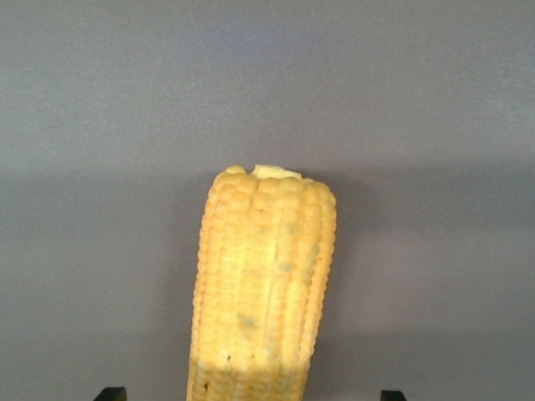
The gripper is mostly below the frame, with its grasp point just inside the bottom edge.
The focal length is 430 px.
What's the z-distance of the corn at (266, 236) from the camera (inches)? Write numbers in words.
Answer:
Six inches.
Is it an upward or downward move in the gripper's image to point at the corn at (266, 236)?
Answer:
Up.
